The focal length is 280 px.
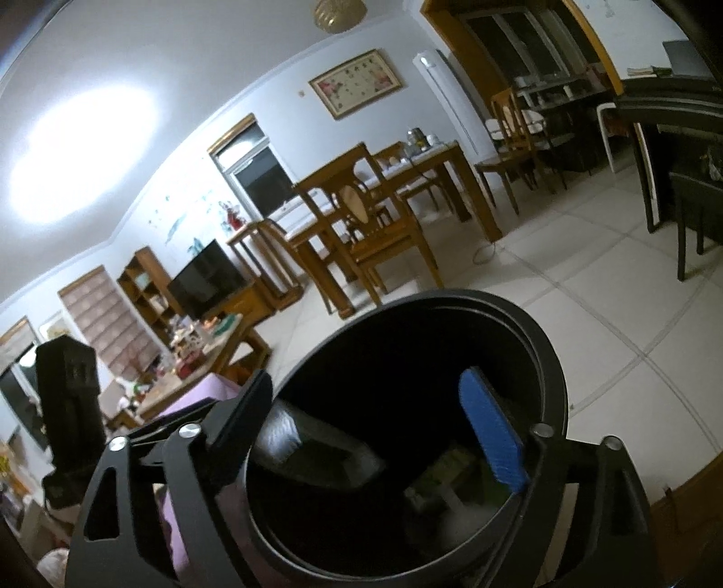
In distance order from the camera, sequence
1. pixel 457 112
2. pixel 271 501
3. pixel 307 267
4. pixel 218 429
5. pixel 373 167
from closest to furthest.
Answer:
pixel 218 429 < pixel 271 501 < pixel 373 167 < pixel 307 267 < pixel 457 112

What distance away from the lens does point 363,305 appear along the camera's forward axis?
2227 mm

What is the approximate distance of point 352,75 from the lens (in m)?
2.650

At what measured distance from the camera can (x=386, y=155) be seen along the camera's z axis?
3.037m

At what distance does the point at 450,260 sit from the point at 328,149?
2.226 m

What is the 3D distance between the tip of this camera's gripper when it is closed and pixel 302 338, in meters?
2.336

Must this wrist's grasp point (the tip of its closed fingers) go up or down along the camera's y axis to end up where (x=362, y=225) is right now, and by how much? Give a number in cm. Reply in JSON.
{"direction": "up", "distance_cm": 46.5}

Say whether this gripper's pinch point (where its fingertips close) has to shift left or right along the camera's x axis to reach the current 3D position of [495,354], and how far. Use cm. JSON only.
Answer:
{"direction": "right", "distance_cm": 11.3}

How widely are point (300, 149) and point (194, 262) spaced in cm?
204.9

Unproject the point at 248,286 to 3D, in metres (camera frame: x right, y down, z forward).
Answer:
(-1.431, -0.204, 3.286)

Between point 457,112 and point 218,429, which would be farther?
point 457,112

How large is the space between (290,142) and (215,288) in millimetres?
2161

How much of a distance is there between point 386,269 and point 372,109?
7.000ft

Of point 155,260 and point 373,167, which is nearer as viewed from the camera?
point 373,167

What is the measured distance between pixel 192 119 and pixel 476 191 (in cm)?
357.8

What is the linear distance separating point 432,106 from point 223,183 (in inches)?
115.89

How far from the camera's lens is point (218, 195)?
3254mm

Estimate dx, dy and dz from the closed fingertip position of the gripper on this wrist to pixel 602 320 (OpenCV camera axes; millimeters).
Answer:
(1007, 34, 726)

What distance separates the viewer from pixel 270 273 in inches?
139.19

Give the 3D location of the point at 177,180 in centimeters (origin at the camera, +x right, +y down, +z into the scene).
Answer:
(-267.2, -176.1, 307.5)

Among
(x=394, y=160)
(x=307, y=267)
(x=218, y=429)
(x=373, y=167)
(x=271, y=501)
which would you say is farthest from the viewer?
(x=394, y=160)

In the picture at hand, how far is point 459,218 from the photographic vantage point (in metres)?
2.545

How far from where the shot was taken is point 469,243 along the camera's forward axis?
6.898ft

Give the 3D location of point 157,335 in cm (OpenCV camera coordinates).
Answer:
(-339.5, 53.6, 367.4)

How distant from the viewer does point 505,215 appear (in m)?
2.119

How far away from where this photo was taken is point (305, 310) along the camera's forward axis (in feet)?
9.510

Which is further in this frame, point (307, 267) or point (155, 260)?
point (155, 260)
